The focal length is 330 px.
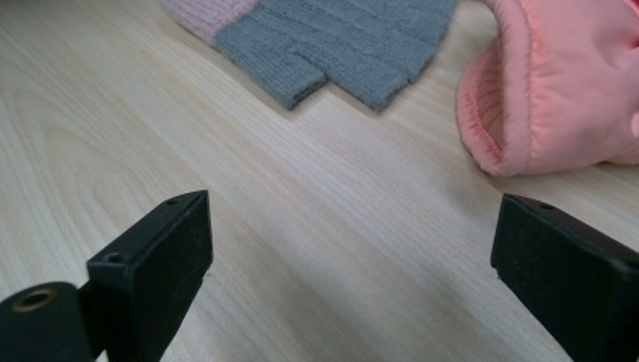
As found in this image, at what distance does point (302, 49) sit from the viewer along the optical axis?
173mm

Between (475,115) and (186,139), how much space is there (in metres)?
0.136

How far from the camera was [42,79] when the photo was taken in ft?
0.625

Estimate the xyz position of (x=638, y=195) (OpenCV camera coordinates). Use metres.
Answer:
(0.124, 0.006, 0.127)

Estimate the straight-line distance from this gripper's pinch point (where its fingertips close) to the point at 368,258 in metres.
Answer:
0.028

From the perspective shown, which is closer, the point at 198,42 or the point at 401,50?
the point at 401,50

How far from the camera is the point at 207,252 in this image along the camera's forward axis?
0.089 metres

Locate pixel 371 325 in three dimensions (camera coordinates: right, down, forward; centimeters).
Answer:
(1.8, 5.0, 11.3)

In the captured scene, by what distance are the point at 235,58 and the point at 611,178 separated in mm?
177

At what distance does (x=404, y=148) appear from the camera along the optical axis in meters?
0.146

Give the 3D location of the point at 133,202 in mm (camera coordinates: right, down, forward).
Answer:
(-83, 10, 145)

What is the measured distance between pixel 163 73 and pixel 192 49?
0.023 metres

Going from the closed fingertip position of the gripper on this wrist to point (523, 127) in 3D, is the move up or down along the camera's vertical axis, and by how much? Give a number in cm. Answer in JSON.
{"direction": "up", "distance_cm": 2.4}

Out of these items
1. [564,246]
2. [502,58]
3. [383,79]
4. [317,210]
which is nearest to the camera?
[564,246]

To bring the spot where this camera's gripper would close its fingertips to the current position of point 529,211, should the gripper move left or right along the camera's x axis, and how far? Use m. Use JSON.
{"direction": "right", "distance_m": 0.041}

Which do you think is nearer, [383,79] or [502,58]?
[502,58]

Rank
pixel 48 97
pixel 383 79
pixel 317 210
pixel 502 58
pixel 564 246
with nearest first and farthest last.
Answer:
pixel 564 246 < pixel 502 58 < pixel 317 210 < pixel 383 79 < pixel 48 97

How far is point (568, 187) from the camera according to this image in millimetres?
131

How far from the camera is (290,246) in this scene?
0.130 meters

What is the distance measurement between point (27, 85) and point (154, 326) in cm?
20.3

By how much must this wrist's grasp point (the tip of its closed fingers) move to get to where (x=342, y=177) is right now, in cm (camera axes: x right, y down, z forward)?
(0.2, -0.8, 3.0)

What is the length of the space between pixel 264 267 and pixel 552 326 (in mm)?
91

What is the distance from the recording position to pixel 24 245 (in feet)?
0.461

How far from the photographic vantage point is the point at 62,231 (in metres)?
0.142

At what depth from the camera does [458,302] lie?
114 mm

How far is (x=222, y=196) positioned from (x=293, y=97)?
5.8 cm

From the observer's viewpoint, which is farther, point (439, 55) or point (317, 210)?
point (439, 55)
